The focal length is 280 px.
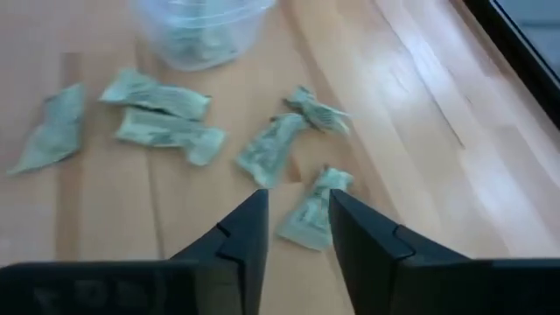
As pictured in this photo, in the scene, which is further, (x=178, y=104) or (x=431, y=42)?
(x=431, y=42)

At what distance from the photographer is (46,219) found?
135 mm

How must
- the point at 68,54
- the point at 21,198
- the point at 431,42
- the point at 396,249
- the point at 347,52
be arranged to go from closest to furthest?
1. the point at 396,249
2. the point at 21,198
3. the point at 68,54
4. the point at 347,52
5. the point at 431,42

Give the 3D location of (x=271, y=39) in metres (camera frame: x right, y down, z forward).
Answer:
(-0.005, -0.093, 0.227)

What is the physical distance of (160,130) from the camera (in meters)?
0.16

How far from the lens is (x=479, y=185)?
21.3 centimetres

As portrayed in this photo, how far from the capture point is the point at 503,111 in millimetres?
259

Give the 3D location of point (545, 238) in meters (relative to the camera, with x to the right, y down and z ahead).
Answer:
(0.194, 0.059, 0.205)

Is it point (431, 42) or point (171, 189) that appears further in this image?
point (431, 42)

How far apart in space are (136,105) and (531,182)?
0.30 meters

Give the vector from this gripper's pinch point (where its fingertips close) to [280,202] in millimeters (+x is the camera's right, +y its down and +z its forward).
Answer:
(-9, 8, 59)

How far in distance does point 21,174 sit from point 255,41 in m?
0.17

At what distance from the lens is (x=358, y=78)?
0.23 m

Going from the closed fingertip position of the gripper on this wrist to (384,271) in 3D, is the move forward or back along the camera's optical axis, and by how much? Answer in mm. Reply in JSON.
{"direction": "back", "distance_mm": 45}

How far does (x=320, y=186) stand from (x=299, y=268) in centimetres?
4.8

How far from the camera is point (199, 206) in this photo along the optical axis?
0.15m

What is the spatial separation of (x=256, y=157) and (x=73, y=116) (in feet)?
0.33

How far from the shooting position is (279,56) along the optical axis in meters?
0.22

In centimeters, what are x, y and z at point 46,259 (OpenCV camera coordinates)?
(-10.5, 4.7, 12.8)

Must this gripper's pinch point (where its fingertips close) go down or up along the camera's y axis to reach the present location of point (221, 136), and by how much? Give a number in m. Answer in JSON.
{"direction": "up", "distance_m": 0.030}

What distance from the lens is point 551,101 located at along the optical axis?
275 mm

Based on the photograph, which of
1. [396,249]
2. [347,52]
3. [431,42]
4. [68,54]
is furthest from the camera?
[431,42]

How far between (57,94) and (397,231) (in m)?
0.18

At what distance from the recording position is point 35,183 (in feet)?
0.46

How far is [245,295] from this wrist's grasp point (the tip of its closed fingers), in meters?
0.05

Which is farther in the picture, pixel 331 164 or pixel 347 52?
pixel 347 52

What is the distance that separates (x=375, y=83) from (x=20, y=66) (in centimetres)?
24.2
